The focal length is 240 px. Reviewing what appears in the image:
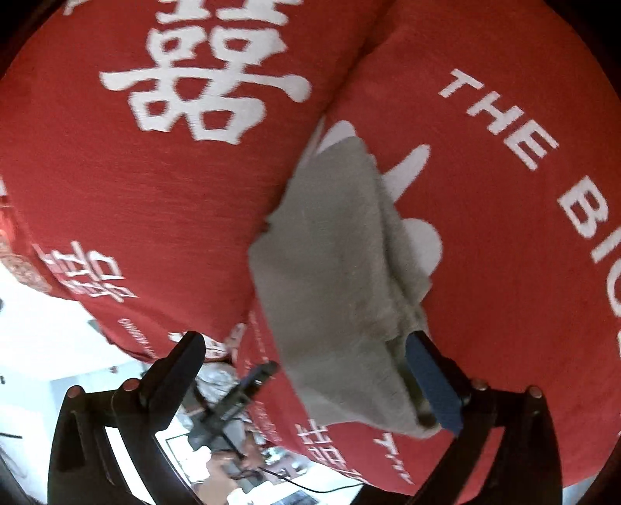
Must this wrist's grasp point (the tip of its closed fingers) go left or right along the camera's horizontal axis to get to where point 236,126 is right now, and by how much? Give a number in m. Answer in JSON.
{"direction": "left", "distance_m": 0.068}

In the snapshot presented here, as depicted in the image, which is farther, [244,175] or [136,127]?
[244,175]

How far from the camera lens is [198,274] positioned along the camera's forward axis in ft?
1.317

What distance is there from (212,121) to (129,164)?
4.32 inches

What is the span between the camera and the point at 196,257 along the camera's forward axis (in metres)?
0.362

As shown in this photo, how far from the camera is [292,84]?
0.573 ft

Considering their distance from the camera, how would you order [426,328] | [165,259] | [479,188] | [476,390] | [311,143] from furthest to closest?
1. [165,259]
2. [311,143]
3. [426,328]
4. [479,188]
5. [476,390]

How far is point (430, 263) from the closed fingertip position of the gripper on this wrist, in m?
0.102

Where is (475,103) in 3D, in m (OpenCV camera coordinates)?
(0.114, -0.108, 0.098)

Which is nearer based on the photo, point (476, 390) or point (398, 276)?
point (476, 390)

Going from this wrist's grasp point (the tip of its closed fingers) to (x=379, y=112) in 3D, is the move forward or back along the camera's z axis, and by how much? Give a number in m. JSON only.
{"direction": "forward", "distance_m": 0.038}

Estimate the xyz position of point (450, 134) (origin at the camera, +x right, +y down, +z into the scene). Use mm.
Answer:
(101, -91, 123)

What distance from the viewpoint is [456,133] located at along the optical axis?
119 millimetres

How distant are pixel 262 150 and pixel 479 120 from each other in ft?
0.690

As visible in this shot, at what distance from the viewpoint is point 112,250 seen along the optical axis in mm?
302

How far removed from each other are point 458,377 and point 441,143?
0.146m

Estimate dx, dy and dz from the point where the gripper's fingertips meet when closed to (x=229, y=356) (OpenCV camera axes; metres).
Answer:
(-0.337, 0.377, 0.872)

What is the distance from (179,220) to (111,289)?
1.009 ft

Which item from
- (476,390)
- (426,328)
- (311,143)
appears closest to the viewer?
(476,390)

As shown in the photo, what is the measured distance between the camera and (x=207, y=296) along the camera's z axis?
481mm

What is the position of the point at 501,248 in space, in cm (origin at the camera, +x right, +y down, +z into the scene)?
(12.0, -1.1, 10.8)

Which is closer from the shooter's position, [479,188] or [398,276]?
[479,188]

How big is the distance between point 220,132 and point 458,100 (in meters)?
0.212

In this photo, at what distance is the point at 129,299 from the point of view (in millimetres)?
449

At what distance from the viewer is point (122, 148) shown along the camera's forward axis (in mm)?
175

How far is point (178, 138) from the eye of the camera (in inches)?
7.58

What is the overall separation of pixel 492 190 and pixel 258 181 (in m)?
0.243
